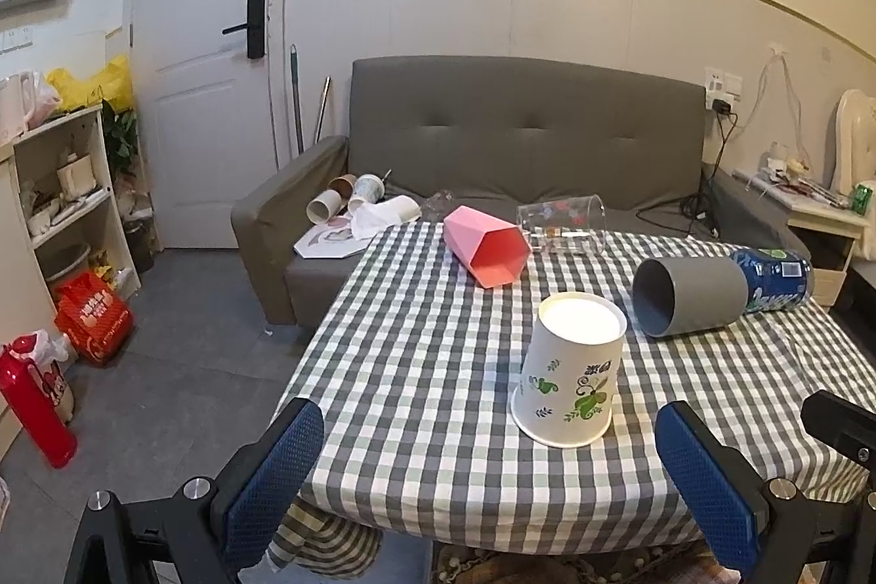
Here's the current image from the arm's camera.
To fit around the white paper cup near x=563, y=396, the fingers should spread 5.7 centimeters.
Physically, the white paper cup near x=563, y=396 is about 10.1 centimeters in length.
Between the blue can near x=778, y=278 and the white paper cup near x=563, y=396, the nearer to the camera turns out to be the white paper cup.
